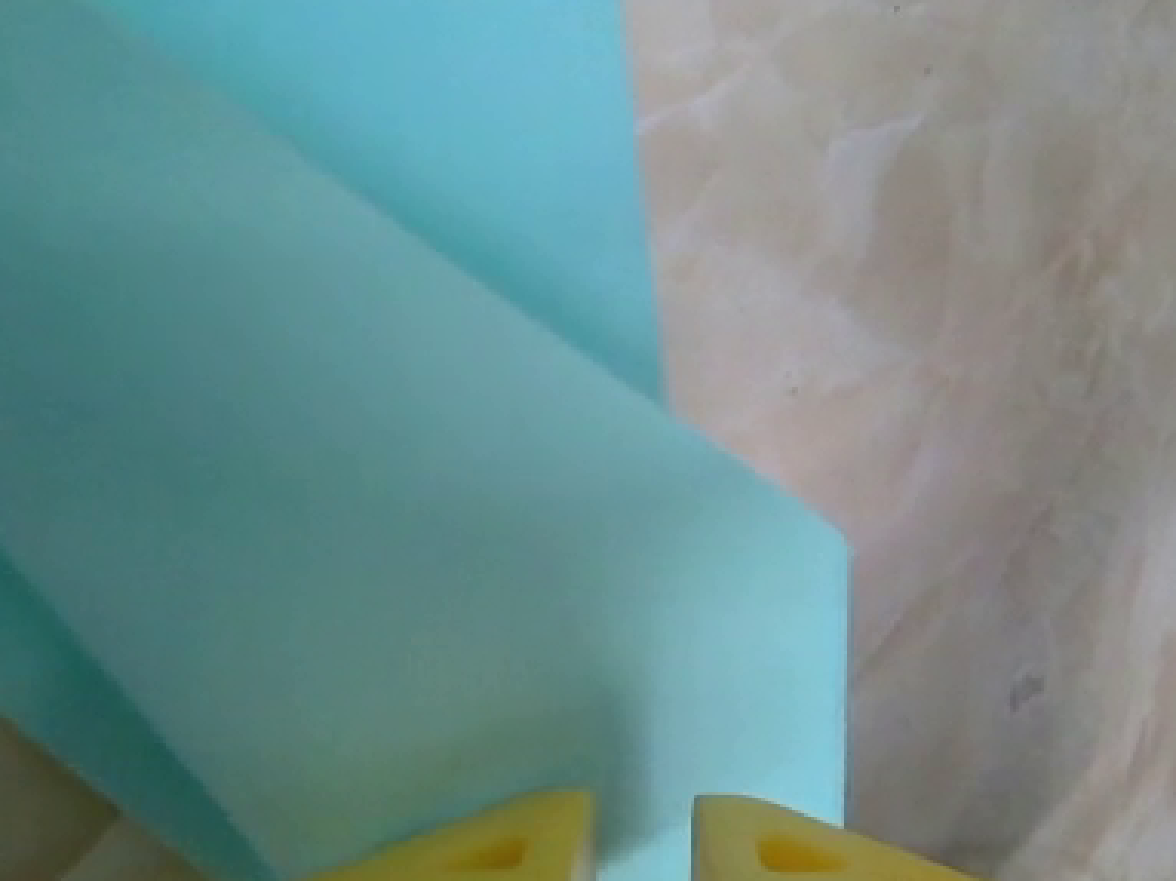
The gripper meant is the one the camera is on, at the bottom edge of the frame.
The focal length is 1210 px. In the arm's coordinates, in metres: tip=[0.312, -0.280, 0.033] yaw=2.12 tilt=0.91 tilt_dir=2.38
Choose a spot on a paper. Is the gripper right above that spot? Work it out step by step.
Paper: pixel (400, 566)
Spot straight below the gripper: (481, 769)
Error right in the image ≈ -0.012 m
Error up in the image ≈ 0.024 m
Image right, in the arm's axes = (cos(yaw), sin(yaw)) = (cos(2.12), sin(2.12)) = (-0.522, 0.853)
Image up, in the arm's axes = (-sin(yaw), cos(yaw)) = (-0.853, -0.522)
Move = error right × image right + error up × image up = -0.012 × (-0.522, 0.853) + 0.024 × (-0.853, -0.522) = (-0.014, -0.023) m
Goal = tip + move = (0.312, -0.280) + (-0.014, -0.023) = (0.298, -0.303) m
Length of the move = √((-0.014)² + (-0.023)²) = 0.027 m
Lined up (within 0.02 m)? 0.027 ≥ 0.02, so no
